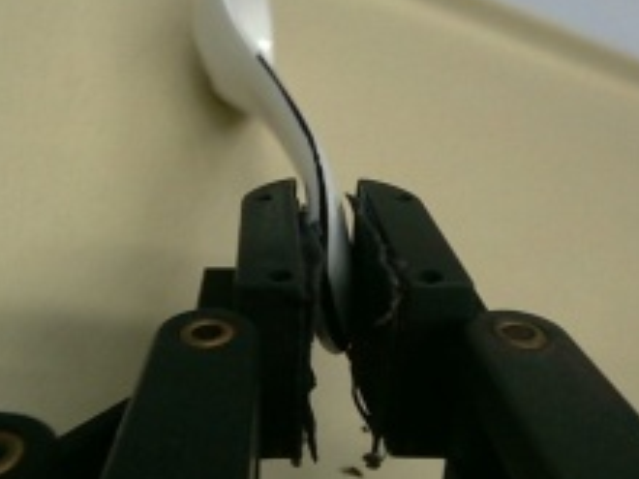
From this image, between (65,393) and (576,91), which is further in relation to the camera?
(576,91)

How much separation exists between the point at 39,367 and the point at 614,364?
0.161m

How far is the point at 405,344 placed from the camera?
7.8 centimetres

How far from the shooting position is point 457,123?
22.9 cm

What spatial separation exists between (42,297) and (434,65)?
181 mm

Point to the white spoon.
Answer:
(262, 56)

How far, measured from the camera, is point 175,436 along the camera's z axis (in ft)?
0.179

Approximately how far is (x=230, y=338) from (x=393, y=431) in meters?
0.028

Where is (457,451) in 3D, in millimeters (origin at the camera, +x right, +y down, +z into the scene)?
(16, 25, 76)

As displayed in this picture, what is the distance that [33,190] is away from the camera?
0.126 metres

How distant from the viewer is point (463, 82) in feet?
0.820

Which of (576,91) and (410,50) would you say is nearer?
(410,50)

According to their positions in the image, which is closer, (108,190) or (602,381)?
(602,381)

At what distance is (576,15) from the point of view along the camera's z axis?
374mm

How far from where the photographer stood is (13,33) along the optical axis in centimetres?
14.8

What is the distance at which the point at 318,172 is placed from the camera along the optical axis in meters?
0.104

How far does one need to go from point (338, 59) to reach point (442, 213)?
65mm

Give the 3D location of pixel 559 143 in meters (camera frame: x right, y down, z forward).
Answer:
(0.095, -0.039, 0.260)
